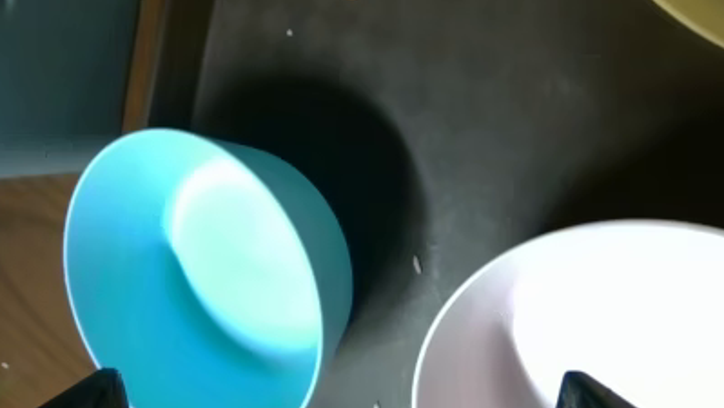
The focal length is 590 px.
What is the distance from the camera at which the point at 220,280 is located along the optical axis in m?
0.26

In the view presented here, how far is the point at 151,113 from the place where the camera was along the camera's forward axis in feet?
0.79

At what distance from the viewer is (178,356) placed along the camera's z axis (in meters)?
0.25

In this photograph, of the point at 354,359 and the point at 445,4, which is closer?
the point at 445,4

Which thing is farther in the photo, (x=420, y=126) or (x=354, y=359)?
(x=354, y=359)

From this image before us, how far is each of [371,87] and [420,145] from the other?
27mm

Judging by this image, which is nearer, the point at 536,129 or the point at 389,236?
the point at 536,129

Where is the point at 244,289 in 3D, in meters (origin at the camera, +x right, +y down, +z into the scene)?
(-0.051, 0.037, 0.250)

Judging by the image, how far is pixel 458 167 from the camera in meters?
0.20

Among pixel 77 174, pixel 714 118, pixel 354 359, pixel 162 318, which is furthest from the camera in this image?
pixel 77 174

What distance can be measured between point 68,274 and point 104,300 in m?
0.02

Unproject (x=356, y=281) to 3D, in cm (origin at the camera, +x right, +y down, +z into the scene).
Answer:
(-0.2, 3.0, 22.7)

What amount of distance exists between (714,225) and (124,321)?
0.712ft

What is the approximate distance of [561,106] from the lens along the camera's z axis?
0.601 feet

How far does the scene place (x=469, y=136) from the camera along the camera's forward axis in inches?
7.78

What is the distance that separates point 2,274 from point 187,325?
0.500 ft

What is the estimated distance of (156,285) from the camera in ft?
0.84

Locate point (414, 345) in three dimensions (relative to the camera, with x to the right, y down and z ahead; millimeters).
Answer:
(19, 53, 221)

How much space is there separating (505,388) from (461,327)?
0.04 m

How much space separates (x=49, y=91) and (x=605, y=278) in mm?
216

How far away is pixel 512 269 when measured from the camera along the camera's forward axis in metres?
0.16

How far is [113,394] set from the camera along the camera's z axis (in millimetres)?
88

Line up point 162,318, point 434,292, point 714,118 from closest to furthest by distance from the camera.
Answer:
1. point 714,118
2. point 434,292
3. point 162,318
